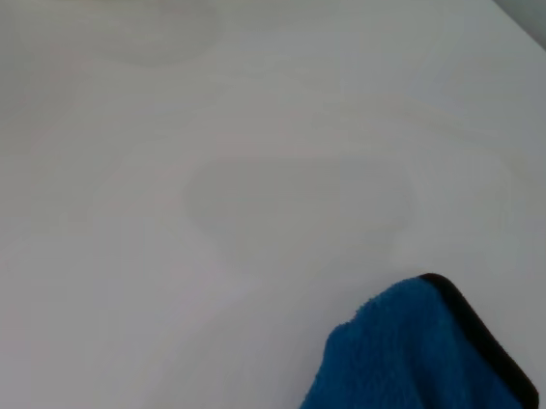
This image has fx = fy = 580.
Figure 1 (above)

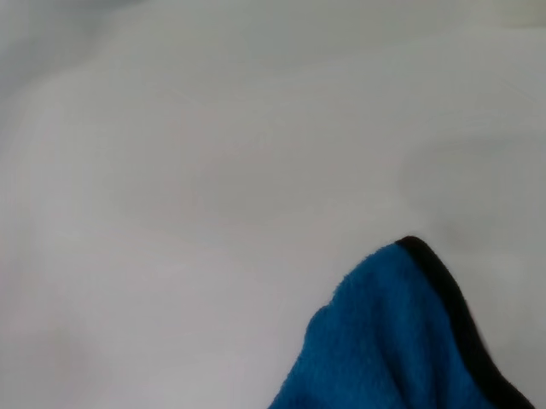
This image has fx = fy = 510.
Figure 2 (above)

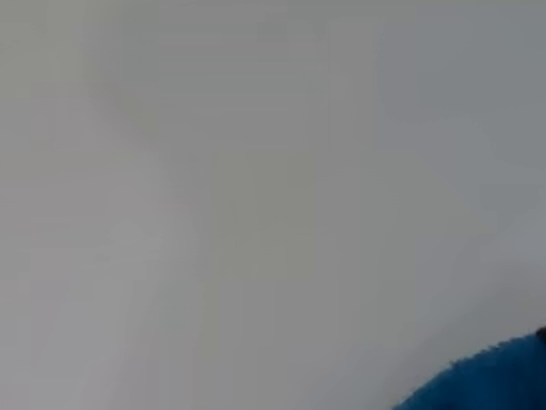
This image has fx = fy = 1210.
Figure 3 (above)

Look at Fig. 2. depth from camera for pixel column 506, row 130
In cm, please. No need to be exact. 25cm
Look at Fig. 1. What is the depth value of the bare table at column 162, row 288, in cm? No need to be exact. 24cm
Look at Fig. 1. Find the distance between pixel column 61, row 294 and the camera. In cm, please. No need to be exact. 23cm
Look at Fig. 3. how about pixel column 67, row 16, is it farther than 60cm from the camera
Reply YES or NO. NO
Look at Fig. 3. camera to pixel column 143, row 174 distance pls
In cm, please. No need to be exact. 24cm
